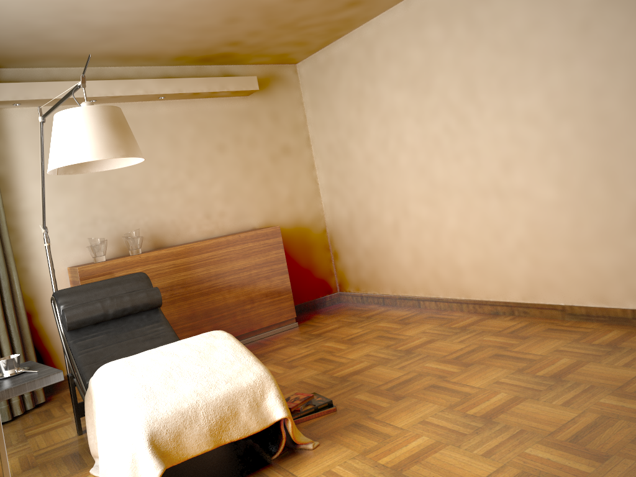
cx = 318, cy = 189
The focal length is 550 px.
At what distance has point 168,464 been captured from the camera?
201cm

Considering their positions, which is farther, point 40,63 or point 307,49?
point 307,49

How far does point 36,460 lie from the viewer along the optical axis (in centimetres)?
282

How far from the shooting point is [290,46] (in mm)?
4993

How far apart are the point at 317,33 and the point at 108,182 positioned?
216 centimetres

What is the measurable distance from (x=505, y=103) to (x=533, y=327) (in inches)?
58.1

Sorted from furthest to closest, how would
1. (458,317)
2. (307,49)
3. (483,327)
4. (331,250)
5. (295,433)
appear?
(331,250), (307,49), (458,317), (483,327), (295,433)

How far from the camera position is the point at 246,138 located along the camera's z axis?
5231 mm

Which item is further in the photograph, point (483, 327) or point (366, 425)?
point (483, 327)

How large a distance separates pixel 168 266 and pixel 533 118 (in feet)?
9.32

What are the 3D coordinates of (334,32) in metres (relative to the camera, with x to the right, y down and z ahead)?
(0.14, -1.37, 4.81)

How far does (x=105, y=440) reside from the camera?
2.29 meters

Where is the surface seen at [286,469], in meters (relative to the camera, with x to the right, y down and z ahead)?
(-0.13, 1.14, 2.22)

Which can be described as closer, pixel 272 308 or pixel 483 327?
pixel 483 327

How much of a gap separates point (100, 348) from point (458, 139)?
277 cm

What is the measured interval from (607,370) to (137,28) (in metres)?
3.54

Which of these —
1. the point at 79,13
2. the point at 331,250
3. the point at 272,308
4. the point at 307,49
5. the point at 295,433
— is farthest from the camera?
the point at 331,250

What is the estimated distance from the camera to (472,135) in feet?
12.9

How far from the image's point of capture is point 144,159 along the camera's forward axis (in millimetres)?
2749

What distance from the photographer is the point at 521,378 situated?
8.89 feet

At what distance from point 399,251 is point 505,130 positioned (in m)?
1.52

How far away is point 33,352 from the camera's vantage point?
12.5 ft

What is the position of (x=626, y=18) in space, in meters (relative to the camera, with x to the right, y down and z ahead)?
(1.68, -0.93, 2.99)
